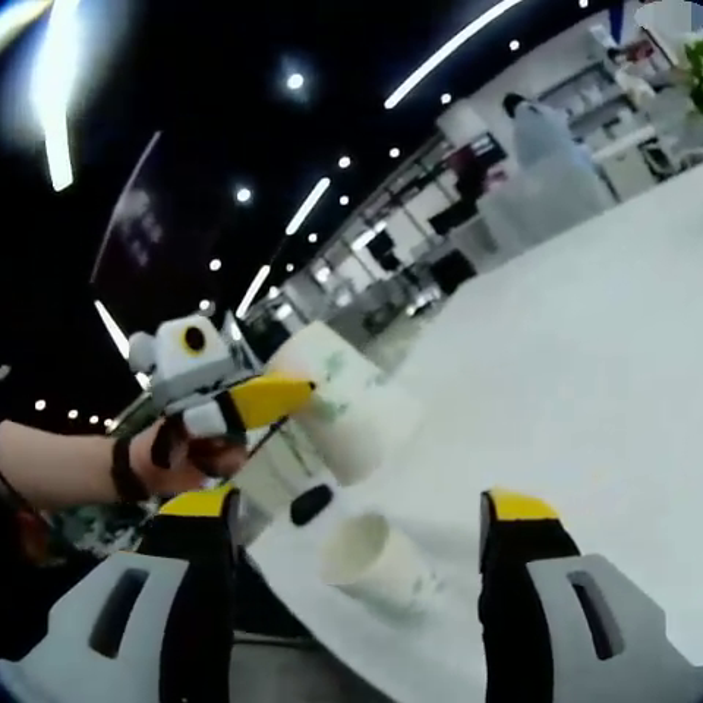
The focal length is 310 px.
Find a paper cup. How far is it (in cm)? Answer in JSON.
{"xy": [361, 416], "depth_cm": 15.9}
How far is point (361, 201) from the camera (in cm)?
542.1
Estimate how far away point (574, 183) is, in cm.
74.0
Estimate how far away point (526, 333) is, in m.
0.524
